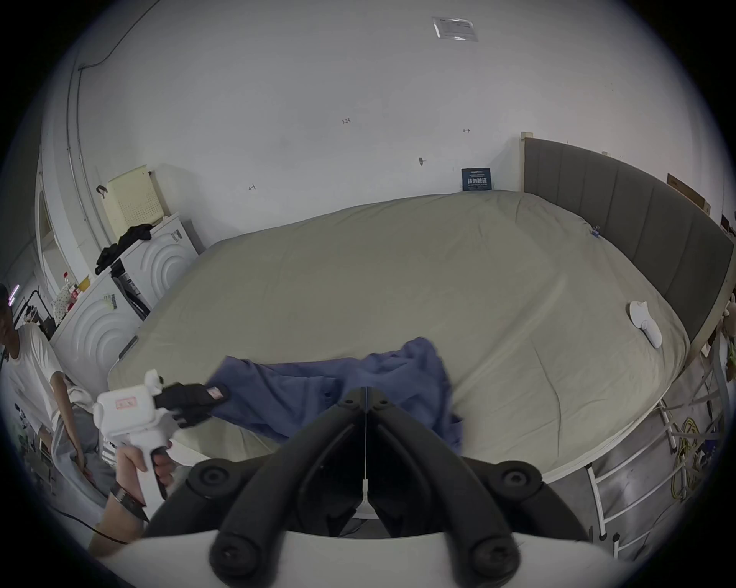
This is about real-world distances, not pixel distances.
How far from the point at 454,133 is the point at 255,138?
1.078m

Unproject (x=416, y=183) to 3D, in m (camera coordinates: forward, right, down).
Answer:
(1.066, 0.259, -0.599)

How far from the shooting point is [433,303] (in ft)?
1.437

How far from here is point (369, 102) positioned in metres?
0.802

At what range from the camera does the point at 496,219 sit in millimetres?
667

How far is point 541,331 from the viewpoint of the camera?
12.61 inches

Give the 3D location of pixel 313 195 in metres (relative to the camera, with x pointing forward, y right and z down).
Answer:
(1.128, -0.308, -0.559)

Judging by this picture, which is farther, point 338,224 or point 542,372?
point 338,224

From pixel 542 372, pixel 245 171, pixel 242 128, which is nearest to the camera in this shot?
pixel 542 372

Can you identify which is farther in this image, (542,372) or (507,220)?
(507,220)

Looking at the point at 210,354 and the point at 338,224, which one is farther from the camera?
the point at 338,224

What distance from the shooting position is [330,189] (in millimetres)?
1106

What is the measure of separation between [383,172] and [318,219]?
427 mm

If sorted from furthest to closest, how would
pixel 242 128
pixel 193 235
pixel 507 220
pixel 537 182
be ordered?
1. pixel 193 235
2. pixel 242 128
3. pixel 537 182
4. pixel 507 220

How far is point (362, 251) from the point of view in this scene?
67.0cm

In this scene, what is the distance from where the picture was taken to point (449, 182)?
41.19 inches

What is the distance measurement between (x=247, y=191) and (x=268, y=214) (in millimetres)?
206

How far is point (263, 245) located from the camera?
3.066ft

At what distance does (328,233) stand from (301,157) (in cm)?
54.4

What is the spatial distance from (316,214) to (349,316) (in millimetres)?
941

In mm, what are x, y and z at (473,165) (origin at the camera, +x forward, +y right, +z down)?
(970, 580, -705)

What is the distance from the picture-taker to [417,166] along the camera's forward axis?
1.006 metres

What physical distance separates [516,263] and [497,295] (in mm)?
141
